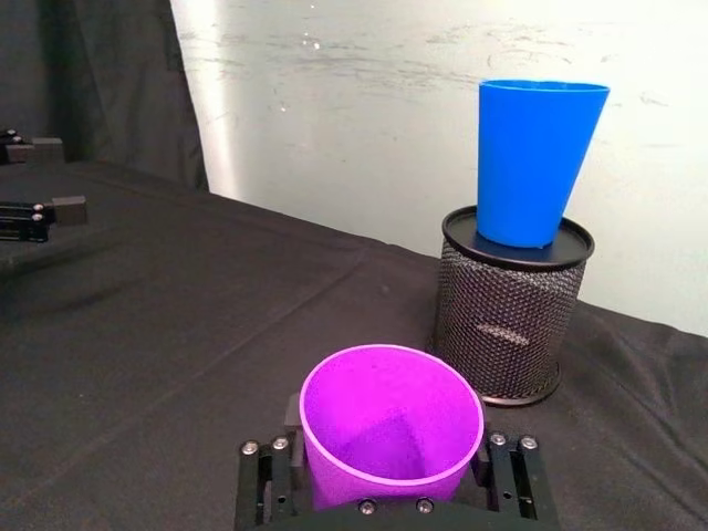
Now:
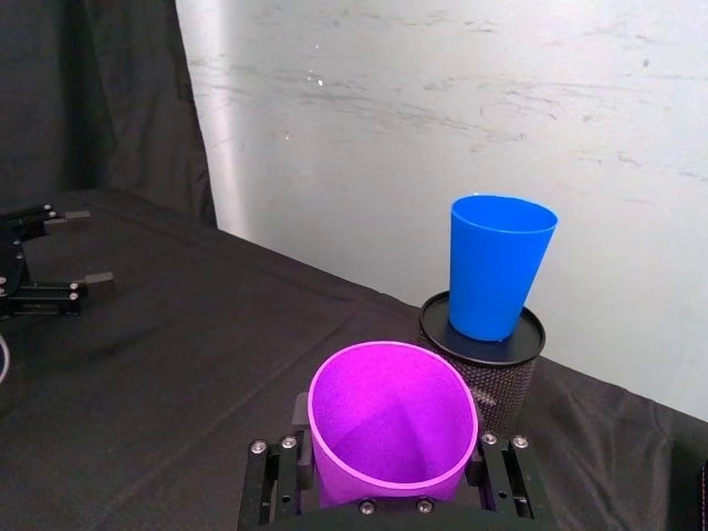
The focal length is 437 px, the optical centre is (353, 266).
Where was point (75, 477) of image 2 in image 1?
[39, 424]
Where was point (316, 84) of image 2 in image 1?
[313, 48]
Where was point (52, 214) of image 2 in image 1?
[17, 139]
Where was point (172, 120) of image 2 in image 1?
[162, 91]
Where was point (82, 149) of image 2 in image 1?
[66, 120]
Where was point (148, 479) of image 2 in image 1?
[127, 424]
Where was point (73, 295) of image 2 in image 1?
[37, 216]
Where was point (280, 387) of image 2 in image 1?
[281, 332]
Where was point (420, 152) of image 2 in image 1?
[425, 112]
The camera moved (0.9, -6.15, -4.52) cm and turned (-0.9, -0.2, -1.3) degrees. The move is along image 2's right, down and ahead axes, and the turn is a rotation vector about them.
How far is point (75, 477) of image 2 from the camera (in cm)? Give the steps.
In image 1: (39, 424)
Lens distortion: small
Corrected for the turn = (39, 424) rotated by (0.9, 0.2, 1.3) degrees = (40, 409)
Parallax in y = 409 − 477 = -68 px
Pixels from centre = 409 − 266 = 143 px
Depth = (focal length × move down − pixels from centre × move ahead) ÷ parallax = (437 × (-6.15) − 143 × (-4.52)) ÷ (-68) = (-2687.55 − (-646.36)) ÷ (-68) = -2041.19 ÷ (-68) = 30.0 cm
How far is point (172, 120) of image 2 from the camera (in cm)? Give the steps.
In image 1: (162, 91)
Lens distortion: small
Corrected for the turn = (162, 91) rotated by (0.9, 0.2, 1.3) degrees = (167, 79)
Parallax in y = 79 − 120 = -41 px
Pixels from centre = 79 − 266 = -187 px
Depth = (focal length × move down − pixels from centre × move ahead) ÷ parallax = (437 × (-6.15) − (-187) × (-4.52)) ÷ (-41) = (-2687.55 − 845.24) ÷ (-41) = -3532.79 ÷ (-41) = 86.2 cm
